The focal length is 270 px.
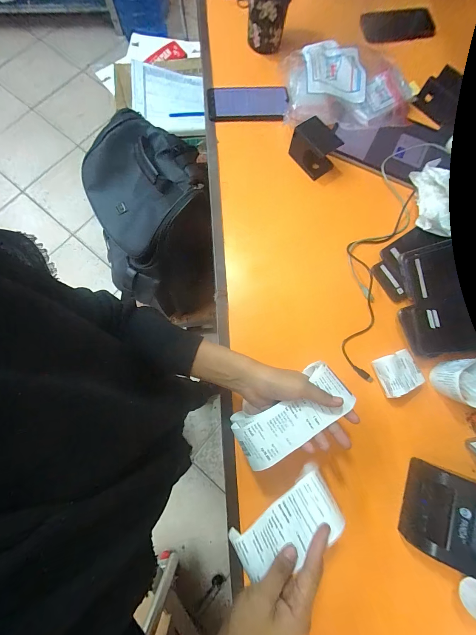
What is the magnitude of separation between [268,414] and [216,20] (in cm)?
80.0

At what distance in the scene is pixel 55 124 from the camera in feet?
5.30

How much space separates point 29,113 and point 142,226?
1743 mm

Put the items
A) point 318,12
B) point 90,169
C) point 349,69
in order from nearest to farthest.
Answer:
point 349,69, point 90,169, point 318,12

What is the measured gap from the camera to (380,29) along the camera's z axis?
0.64m

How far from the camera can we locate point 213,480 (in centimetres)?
113.5

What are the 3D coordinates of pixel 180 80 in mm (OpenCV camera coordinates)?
(-164, -675, 766)

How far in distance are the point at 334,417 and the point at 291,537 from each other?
0.13 metres

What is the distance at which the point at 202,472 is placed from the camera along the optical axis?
3.700 feet

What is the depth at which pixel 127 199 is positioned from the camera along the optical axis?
0.60 metres

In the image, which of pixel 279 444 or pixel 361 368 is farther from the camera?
pixel 361 368

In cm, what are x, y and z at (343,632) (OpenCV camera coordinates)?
(15.9, 47.6, 40.7)

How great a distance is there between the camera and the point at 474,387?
15.96 inches

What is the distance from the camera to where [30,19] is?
5.180 ft

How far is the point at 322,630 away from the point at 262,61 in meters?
1.08

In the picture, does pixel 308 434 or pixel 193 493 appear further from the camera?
pixel 193 493

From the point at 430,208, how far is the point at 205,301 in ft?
1.52

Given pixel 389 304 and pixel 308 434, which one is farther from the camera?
pixel 389 304

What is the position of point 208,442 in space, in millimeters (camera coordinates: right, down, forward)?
(-124, 527, 1133)

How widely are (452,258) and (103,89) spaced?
184.9 centimetres

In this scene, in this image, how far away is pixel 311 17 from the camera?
0.69 metres

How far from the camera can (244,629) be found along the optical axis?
0.721ft

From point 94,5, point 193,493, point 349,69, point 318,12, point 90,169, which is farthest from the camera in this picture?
point 94,5
